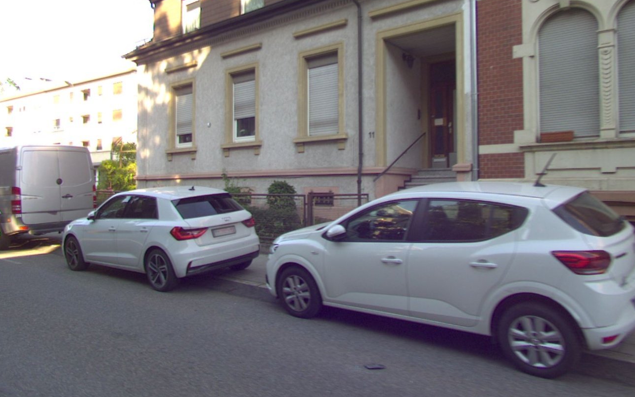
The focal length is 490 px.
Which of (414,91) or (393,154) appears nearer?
(393,154)

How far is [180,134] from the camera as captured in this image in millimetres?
15849

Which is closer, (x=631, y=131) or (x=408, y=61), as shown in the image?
(x=631, y=131)

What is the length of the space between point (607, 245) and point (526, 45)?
6.08 metres

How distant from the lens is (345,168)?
11417 millimetres

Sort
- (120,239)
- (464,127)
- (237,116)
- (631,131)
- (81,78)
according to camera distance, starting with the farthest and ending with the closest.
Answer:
(81,78) → (237,116) → (464,127) → (631,131) → (120,239)

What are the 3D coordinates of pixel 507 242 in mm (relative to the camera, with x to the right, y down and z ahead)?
(1606, 353, 4353)

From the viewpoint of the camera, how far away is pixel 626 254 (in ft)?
13.4

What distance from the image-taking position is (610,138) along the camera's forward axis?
826cm

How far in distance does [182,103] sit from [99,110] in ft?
131

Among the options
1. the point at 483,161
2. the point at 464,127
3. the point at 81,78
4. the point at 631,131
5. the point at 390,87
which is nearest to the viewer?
the point at 631,131

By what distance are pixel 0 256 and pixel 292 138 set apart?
6965 millimetres

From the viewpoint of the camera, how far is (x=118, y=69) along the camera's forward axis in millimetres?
46919

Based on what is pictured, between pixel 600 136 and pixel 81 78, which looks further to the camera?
pixel 81 78

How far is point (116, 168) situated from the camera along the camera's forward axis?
2503 cm

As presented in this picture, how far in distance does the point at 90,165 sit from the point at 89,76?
4395cm

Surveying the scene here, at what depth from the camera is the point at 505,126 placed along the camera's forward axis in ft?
30.5

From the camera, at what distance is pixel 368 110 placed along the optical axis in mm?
11120

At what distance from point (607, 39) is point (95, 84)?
51738mm

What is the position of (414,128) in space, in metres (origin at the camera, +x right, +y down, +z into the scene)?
(2.32, -1.64, 12.03)

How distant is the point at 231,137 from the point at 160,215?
7.25 metres

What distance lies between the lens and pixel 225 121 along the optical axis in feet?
46.0

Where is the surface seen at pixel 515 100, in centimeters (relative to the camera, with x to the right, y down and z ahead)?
(360, -175, 920)
